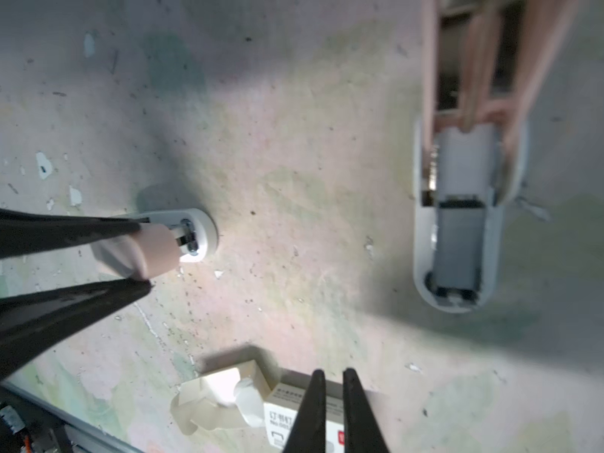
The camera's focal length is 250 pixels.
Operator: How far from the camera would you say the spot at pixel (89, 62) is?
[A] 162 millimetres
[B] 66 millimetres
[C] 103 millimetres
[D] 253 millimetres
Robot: A
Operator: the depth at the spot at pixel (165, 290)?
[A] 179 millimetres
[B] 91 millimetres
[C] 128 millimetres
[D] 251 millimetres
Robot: A
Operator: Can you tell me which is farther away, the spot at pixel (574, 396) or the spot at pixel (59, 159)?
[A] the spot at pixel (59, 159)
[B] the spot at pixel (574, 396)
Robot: A
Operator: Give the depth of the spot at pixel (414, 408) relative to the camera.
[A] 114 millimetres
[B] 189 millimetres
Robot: A
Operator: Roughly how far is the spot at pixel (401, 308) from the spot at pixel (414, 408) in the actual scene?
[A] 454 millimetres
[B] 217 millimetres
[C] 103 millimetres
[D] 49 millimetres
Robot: D
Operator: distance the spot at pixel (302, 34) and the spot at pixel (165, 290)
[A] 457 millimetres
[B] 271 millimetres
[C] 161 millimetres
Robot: C
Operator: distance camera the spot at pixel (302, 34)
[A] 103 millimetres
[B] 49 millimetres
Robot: A
